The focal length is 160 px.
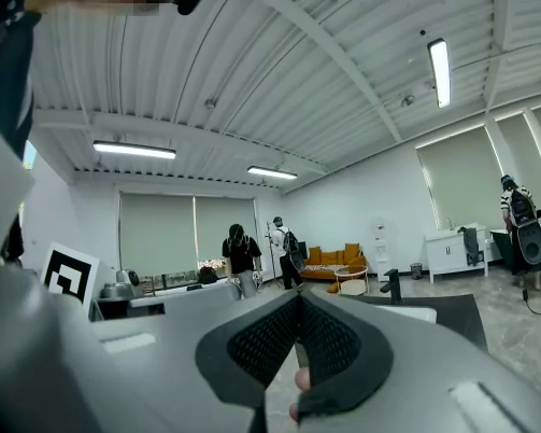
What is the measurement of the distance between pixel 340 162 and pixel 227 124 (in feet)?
8.33

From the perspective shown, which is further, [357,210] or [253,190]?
[253,190]

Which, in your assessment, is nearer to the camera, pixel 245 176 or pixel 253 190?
pixel 245 176

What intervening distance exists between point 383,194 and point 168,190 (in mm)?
4640

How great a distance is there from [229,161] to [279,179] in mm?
1625

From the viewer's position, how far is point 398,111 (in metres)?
1.72

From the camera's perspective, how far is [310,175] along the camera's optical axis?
4.08 m

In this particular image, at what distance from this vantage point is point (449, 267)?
149.2cm

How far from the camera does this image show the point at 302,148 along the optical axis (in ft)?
9.32

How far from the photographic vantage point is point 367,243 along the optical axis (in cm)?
305.7

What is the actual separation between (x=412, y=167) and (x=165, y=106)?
400.2cm

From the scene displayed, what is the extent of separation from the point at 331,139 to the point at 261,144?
4.073 feet

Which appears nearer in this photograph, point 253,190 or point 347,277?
point 347,277

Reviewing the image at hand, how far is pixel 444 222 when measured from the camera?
1853mm

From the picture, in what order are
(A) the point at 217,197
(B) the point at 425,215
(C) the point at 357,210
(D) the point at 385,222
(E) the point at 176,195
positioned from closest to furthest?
1. (B) the point at 425,215
2. (D) the point at 385,222
3. (C) the point at 357,210
4. (E) the point at 176,195
5. (A) the point at 217,197

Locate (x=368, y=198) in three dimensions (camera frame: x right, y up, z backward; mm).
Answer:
(2061, 374, -3028)

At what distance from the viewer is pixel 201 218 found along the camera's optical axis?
392.3 centimetres

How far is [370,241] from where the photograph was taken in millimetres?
3000

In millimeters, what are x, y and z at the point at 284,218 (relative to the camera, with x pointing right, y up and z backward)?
(434, -52, -5085)

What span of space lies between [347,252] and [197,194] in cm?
374.4

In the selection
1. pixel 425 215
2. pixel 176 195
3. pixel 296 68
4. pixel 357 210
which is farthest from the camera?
pixel 176 195

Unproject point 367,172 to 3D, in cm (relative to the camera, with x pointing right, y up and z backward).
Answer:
(206.1, 94.9, -302.6)

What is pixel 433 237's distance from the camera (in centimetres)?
170.3
